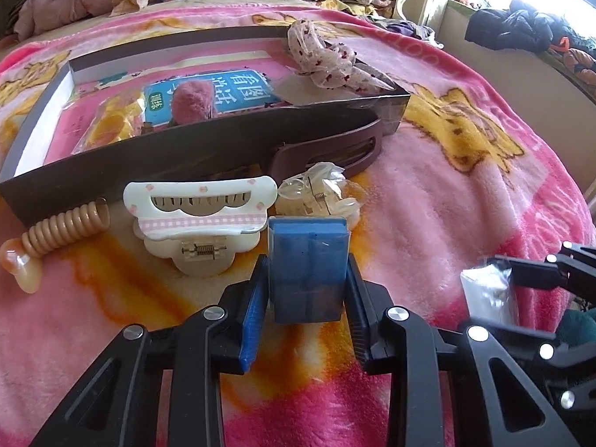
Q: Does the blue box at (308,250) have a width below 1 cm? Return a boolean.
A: false
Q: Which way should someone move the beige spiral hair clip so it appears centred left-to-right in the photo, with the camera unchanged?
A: right
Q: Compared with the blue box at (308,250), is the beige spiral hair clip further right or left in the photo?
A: left
